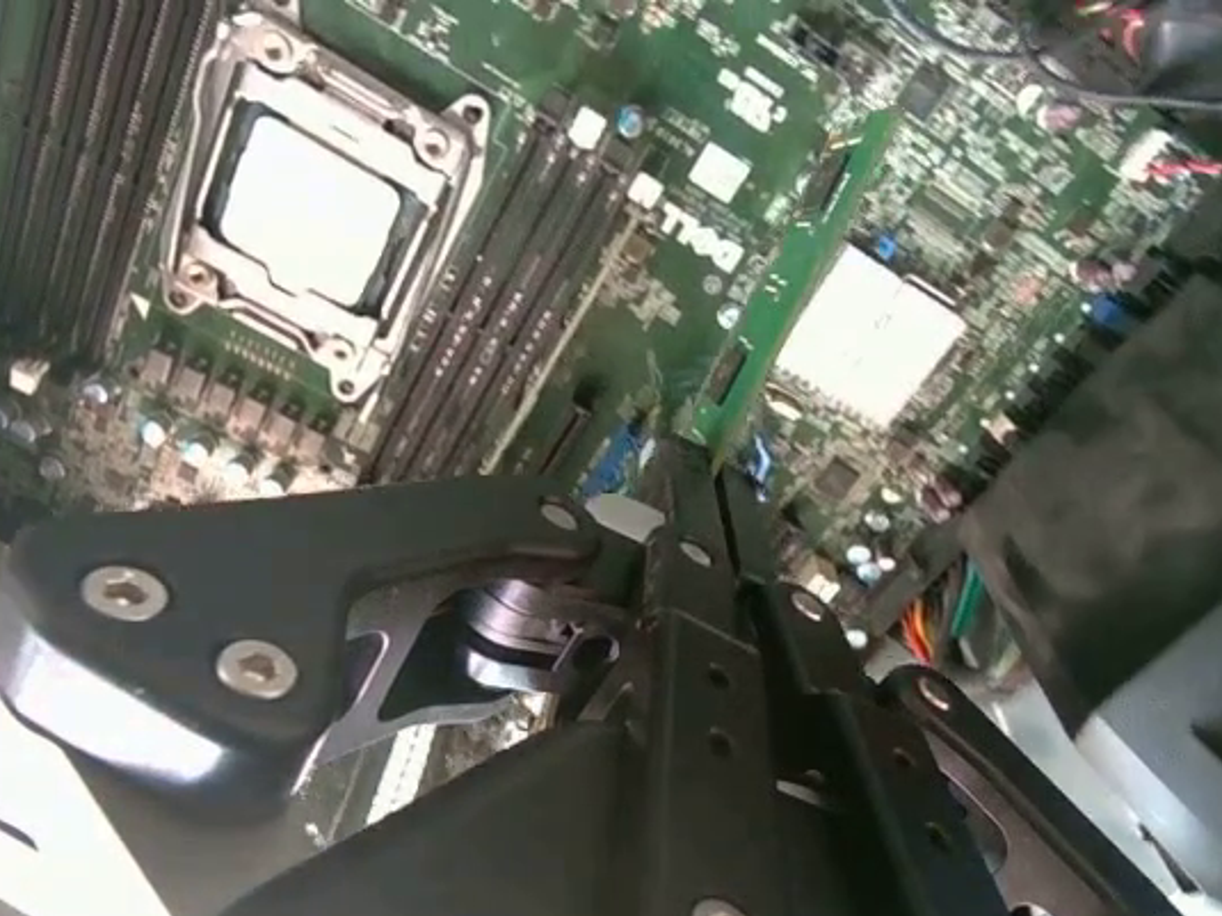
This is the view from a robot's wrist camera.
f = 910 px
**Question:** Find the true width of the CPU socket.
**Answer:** 0.075 m

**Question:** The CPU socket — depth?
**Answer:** 0.254 m

